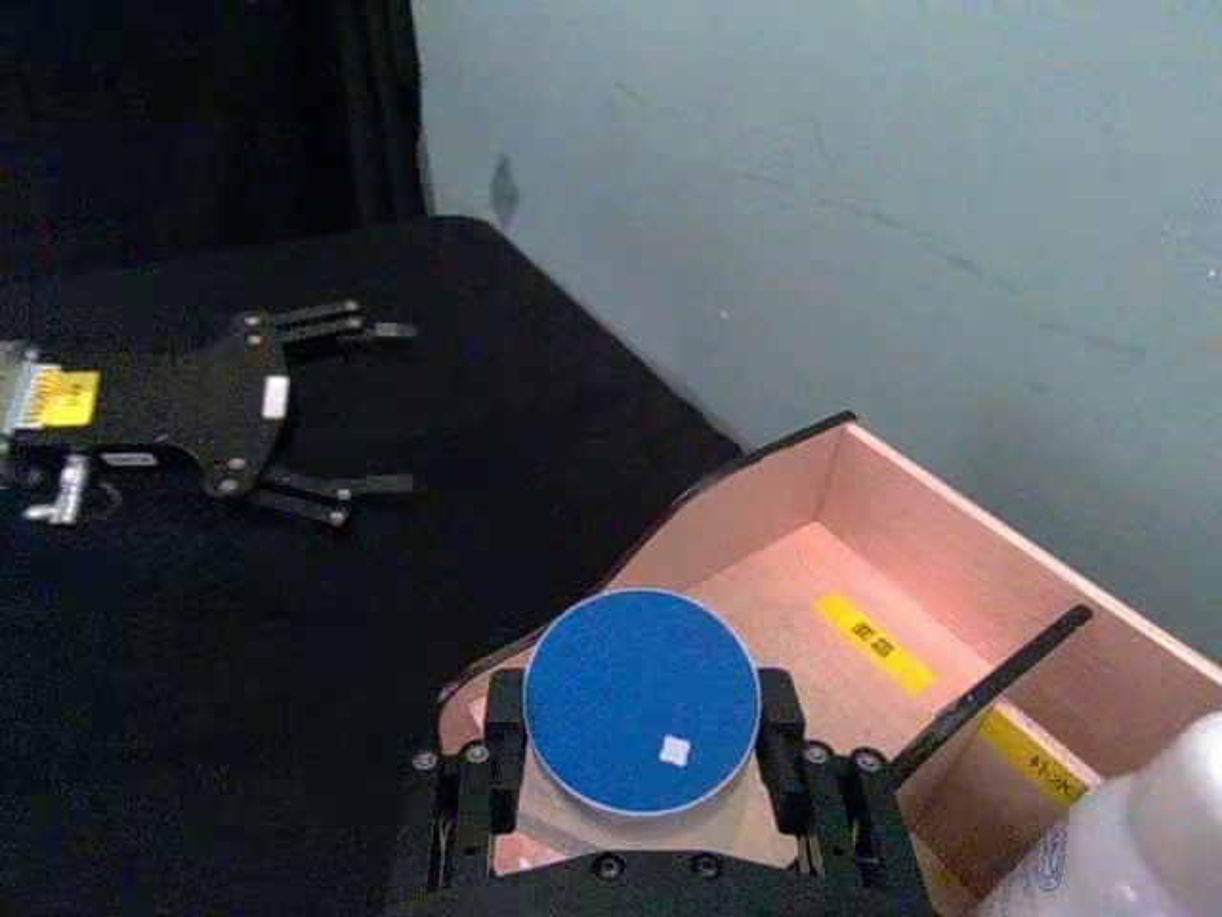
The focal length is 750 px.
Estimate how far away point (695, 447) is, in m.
0.51
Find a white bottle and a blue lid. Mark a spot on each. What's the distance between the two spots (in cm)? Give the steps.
White bottle: pixel (1135, 851), depth ≈ 14.8 cm
Blue lid: pixel (642, 686), depth ≈ 14.9 cm
Gap in the image plane ≈ 10.3 cm
Depth gap = 14.9 - 14.8 = 0.1 cm
Straight-line distance = √(gap in the image plane² + depth gap²) = √(10.3² + 0.1²) = 10.3 cm
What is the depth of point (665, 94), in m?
0.47
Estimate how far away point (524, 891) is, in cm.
10.0
